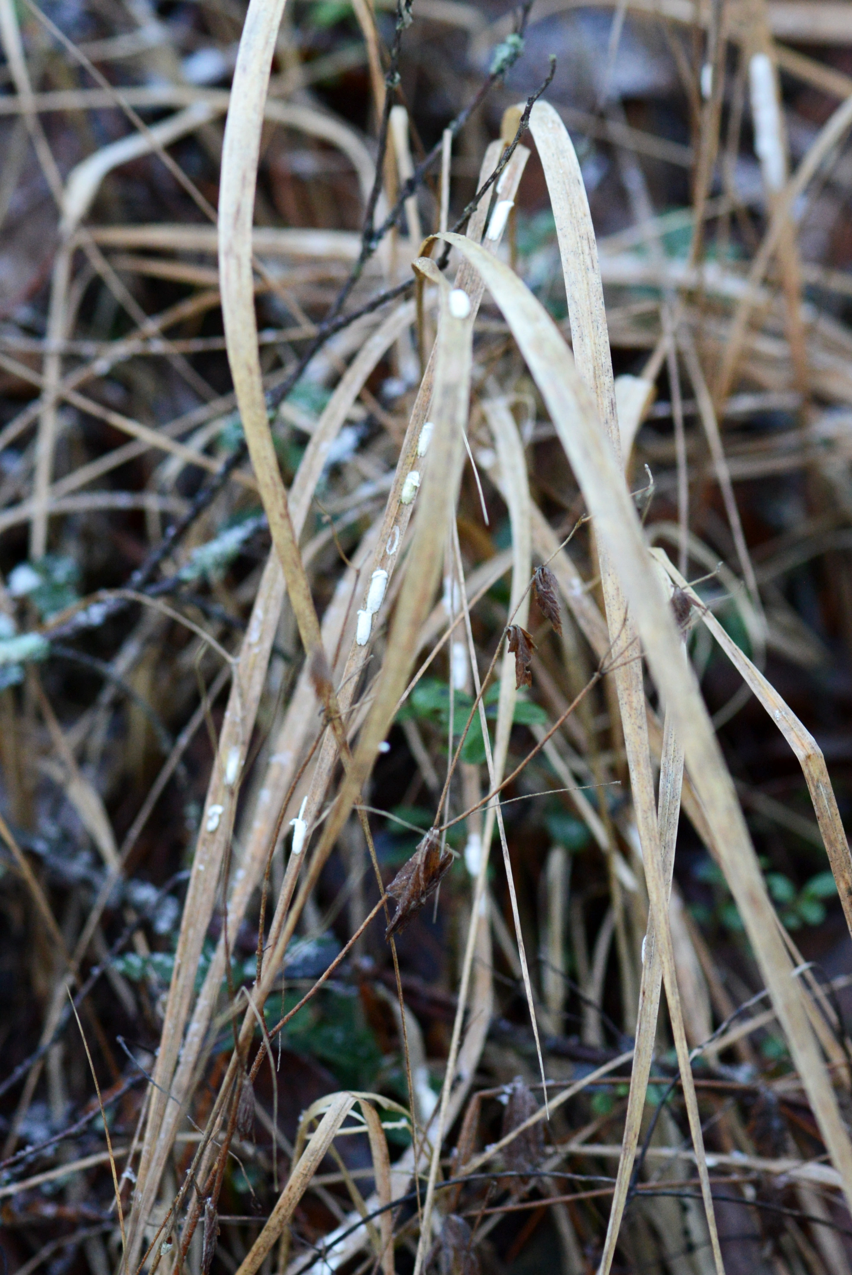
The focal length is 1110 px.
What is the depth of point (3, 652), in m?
0.208
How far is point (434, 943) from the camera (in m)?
0.214
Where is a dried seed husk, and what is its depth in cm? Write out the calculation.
Location: (418, 880)
Endpoints: (387, 937), (439, 833)
Size in pixels = √((439 − 387)² + (937 − 833)²) = 116 px
Actual size ≈ 1.5 cm
Depth = focal length × actual size ÷ size in pixels = 1110 × 1.5 ÷ 116 = 14.4 cm
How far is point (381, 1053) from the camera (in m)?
0.196
